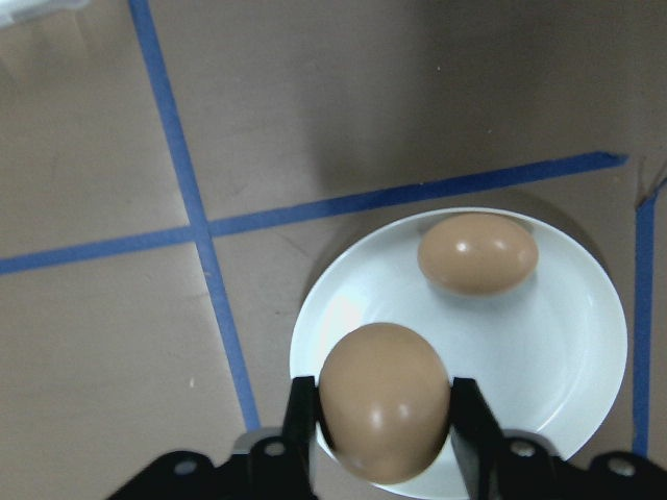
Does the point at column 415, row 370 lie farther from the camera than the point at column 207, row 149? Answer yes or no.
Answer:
no
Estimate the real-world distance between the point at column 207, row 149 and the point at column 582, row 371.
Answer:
~24.0 cm
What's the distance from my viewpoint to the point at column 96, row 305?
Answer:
~28.0 cm
